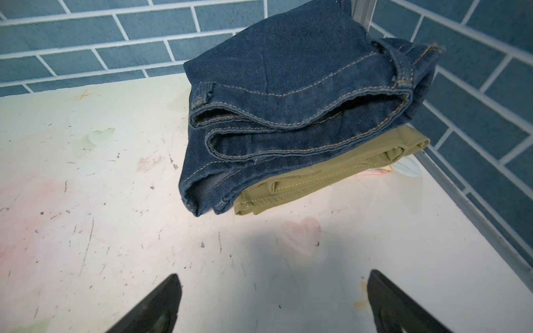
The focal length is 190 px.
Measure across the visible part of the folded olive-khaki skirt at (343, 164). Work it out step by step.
True span ≈ 21.9 cm
Edge pixels: (234, 208), (422, 134)
Span in the image = sqrt((422 - 234)^2 + (208 - 134)^2) = 202 px
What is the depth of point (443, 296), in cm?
14.0
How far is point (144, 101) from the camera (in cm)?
31.0
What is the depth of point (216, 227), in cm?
17.8
